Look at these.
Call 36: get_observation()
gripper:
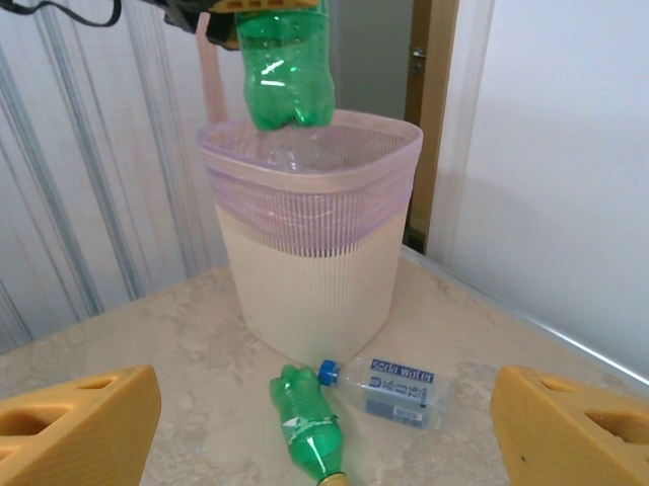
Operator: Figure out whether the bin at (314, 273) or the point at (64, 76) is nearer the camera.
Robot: bin at (314, 273)
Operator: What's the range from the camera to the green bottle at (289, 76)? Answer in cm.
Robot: 25.3
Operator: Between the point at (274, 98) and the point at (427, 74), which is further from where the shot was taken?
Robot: point at (427, 74)
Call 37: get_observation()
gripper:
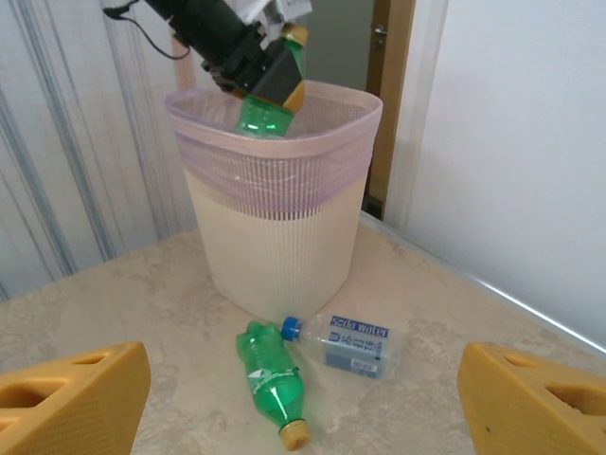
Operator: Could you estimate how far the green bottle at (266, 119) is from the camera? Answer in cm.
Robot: 41.1
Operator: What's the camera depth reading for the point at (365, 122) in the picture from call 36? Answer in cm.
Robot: 58.6
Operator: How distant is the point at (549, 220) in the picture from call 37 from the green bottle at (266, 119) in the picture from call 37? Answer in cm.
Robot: 49.2
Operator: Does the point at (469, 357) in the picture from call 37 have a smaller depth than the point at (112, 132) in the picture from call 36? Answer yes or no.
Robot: Yes
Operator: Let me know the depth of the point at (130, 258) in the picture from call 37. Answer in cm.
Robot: 70.0
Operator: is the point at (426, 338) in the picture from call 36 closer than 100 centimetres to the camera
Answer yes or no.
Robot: Yes
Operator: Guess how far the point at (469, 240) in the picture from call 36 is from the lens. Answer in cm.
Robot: 79.2
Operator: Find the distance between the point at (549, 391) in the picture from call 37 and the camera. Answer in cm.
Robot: 6.8
